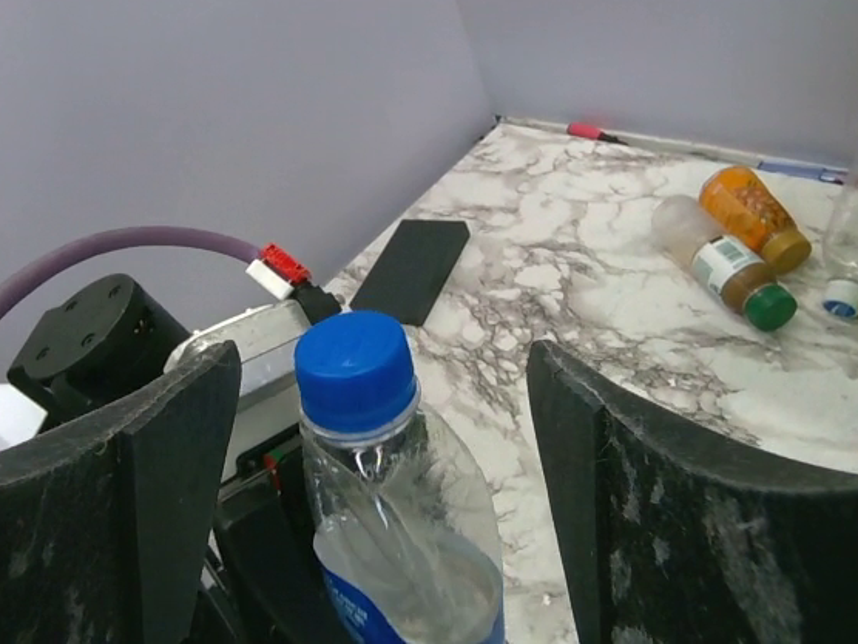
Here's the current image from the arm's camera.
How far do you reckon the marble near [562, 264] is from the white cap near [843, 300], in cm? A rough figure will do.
27 cm

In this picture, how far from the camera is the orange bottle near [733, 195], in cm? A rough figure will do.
60 cm

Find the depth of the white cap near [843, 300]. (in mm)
517 mm

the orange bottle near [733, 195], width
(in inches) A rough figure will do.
2 in

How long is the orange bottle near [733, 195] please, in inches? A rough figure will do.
5 in

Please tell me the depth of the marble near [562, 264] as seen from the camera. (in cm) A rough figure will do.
71 cm

